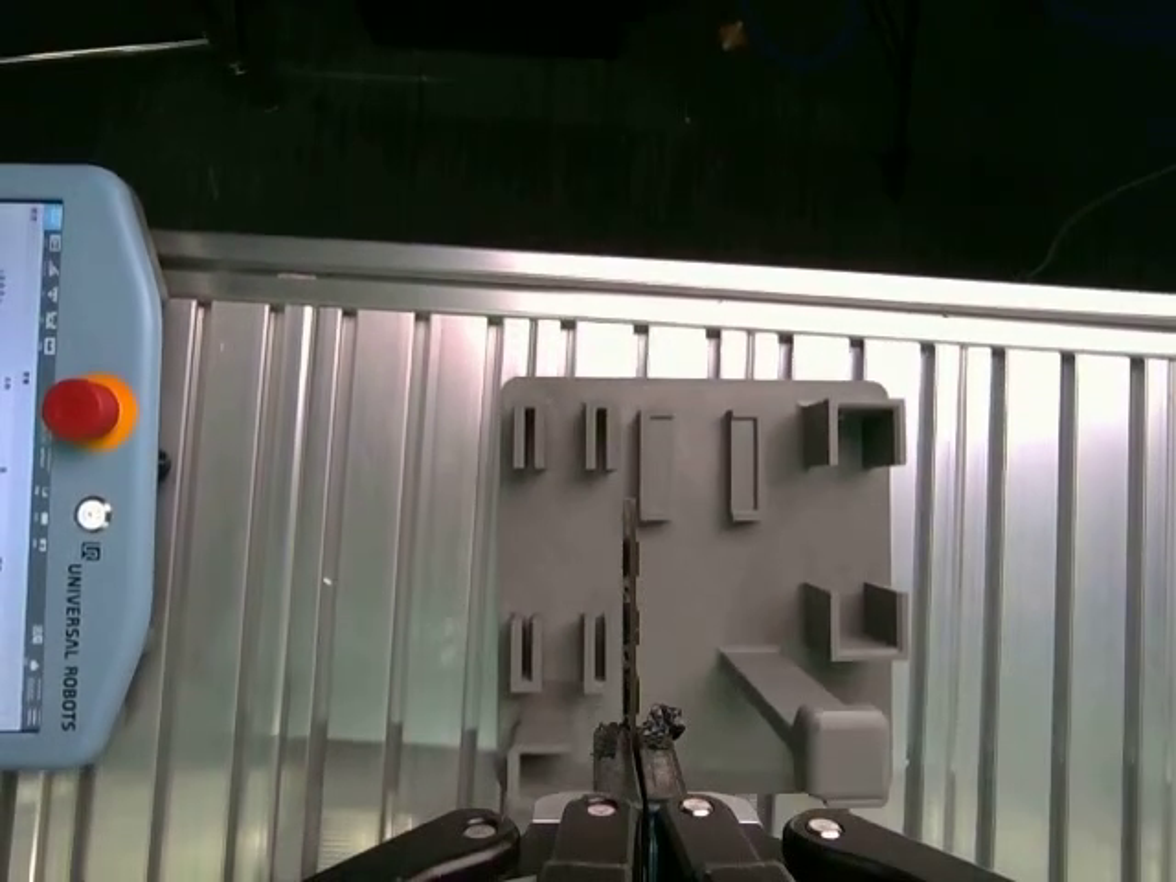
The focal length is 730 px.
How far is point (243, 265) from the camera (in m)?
0.393
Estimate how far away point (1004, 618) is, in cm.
39.1
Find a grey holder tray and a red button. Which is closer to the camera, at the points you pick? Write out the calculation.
Grey holder tray: at (774, 620), depth ≈ 38.1 cm
Red button: at (79, 408), depth ≈ 32.8 cm
Compare the depths: 32.8 < 38.1
Closer to the camera: red button
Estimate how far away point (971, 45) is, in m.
1.237
